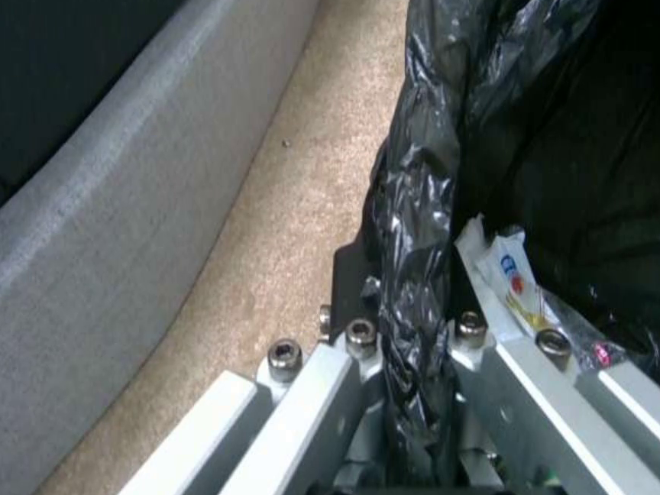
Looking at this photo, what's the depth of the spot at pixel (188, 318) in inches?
16.7 inches.
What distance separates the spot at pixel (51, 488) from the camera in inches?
14.2 inches.
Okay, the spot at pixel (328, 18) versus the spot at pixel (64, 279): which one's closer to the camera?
The spot at pixel (64, 279).
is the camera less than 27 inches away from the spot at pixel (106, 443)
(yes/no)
Yes.
